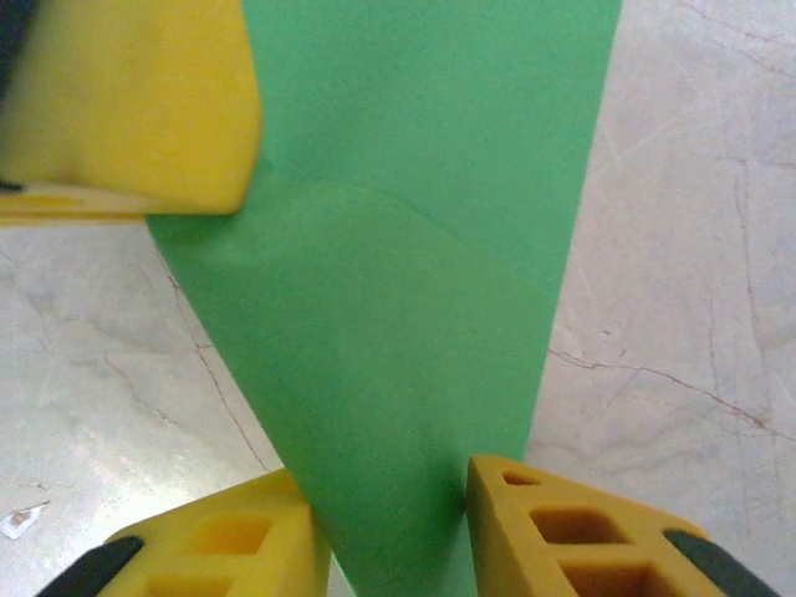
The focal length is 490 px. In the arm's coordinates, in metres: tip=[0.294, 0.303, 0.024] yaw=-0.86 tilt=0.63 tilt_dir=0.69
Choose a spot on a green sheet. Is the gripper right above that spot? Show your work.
Green sheet: at (374, 297)
Going straight down, the gripper lands at: (400, 484)
Error right in the picture: about -0.005 m
Error up in the picture: about 0.036 m
Picture right, in the arm's axes = (cos(yaw), sin(yaw)) = (cos(-0.86), sin(-0.86)) = (0.652, -0.758)
Picture up, in the arm's axes = (-sin(yaw), cos(yaw)) = (0.758, 0.652)
Move = error right * picture right + error up * picture up = -0.005 * (0.652, -0.758) + 0.036 * (0.758, 0.652) = (0.024, 0.027) m
New position = tip + move = (0.294, 0.303) + (0.024, 0.027) = (0.318, 0.330) m
Distance to move = sqrt(0.024^2 + 0.027^2) = 0.036 m
Lined up (within 0.02 m)? 0.036 >= 0.02, so no
